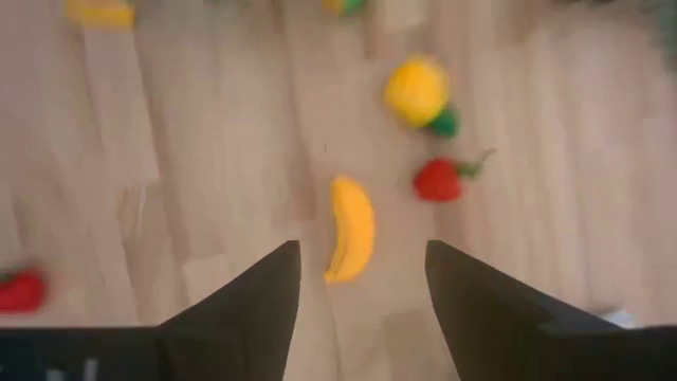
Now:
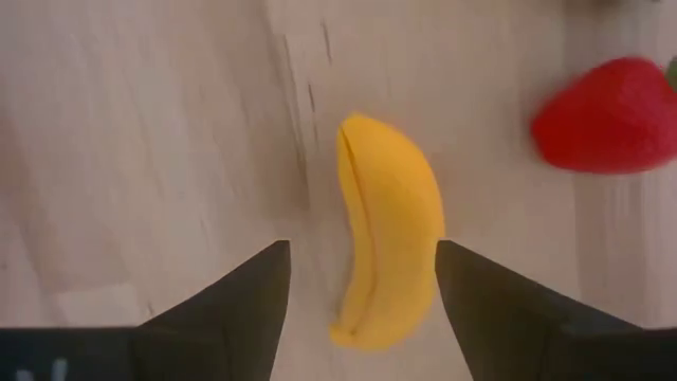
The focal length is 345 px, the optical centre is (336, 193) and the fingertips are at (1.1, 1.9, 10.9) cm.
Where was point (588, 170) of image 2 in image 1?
[436, 200]
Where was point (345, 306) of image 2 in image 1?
[333, 260]
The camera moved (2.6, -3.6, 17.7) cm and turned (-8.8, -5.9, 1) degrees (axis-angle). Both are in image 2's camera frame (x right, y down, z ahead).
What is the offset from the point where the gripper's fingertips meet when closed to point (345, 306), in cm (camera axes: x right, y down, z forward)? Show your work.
Same point in image 1: (333, 260)
Lens distortion: small
Corrected for the turn = (333, 260) rotated by (8.8, 5.9, -1) degrees = (369, 206)
Disparity in y = 206 - 306 = -100 px
Pixels from centre = 206 - 193 = 13 px
Depth = (focal length × move down - pixels from centre × move ahead) / disparity = (345 × (-3.6) - 13 × 17.7) / (-100) = (-1242 - 230.1) / (-100) = -1472.1 / (-100) = 14.7 cm
Right of the camera = (x - centre x) × depth / focal length = (345 - 336) × 14.7 / 345 = 0.4 cm
Down from the camera = (y - centre y) × depth / focal length = (306 - 193) × 14.7 / 345 = 4.8 cm
From the fingertips = (right, down, depth) - fingertips = (0.4, 4.8, 14.7) - (1.1, 1.9, 10.9) = (-0.7, 2.9, 3.8) cm
Between the fingers? no
